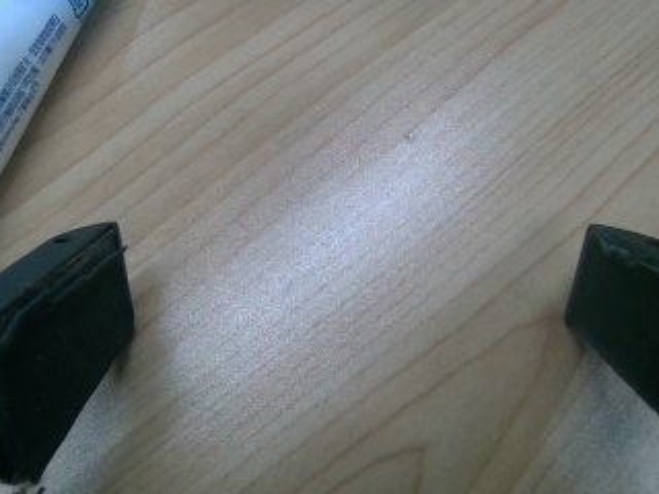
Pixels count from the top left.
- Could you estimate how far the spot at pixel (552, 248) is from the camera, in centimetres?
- The depth is 10.7 centimetres.
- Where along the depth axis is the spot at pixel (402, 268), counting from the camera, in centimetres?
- Roughly 10.3 centimetres from the viewpoint.
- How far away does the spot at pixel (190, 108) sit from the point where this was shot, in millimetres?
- Close to 118 millimetres.
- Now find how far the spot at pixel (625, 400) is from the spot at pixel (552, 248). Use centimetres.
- They're about 3.5 centimetres apart.
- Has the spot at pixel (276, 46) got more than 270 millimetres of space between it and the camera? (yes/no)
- No.
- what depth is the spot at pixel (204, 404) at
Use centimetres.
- I'd say 9.0 centimetres.
